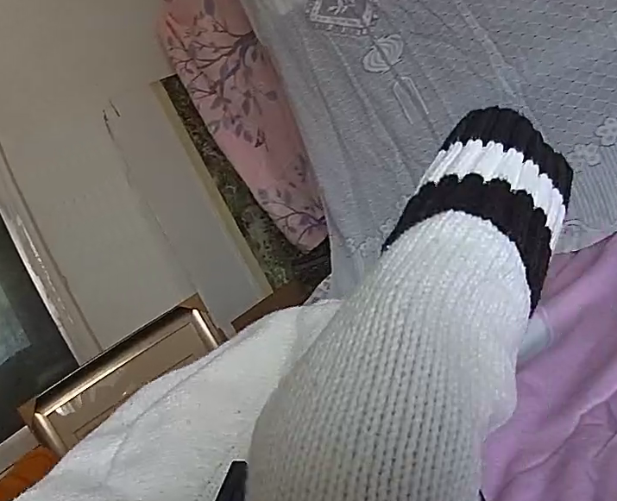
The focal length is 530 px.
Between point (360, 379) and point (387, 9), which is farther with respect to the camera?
point (387, 9)

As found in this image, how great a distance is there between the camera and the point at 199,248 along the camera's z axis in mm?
1650

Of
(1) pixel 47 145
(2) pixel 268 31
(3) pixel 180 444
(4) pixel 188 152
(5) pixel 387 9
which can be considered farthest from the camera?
(4) pixel 188 152

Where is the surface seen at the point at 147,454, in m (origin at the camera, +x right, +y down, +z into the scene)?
(-0.053, 0.064, 0.159)

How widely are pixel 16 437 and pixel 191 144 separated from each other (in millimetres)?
1078

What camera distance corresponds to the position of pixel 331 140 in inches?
39.37

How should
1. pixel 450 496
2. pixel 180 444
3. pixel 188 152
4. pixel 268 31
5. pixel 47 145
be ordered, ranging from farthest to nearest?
pixel 188 152 → pixel 47 145 → pixel 268 31 → pixel 180 444 → pixel 450 496

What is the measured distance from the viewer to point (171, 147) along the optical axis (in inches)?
65.21

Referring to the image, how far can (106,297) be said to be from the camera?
1.537 m

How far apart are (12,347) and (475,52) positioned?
149.9 centimetres

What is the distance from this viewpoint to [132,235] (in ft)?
5.194

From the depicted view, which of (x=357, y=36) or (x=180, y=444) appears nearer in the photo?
(x=180, y=444)

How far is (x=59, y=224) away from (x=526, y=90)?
134.0 centimetres

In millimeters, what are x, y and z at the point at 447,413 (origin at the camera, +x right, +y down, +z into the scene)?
(26, 30, 94)

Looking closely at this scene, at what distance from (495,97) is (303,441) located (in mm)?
741

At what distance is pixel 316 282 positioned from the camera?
1.709 meters

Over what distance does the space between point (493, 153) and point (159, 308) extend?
1.545 m

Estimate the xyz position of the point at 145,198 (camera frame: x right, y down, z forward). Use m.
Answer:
(-0.503, -0.171, 1.599)

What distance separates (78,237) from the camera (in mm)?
1519

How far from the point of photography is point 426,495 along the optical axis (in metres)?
0.081

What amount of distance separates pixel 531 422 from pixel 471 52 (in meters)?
0.563

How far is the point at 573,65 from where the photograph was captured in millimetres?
625

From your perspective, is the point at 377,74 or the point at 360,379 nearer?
the point at 360,379
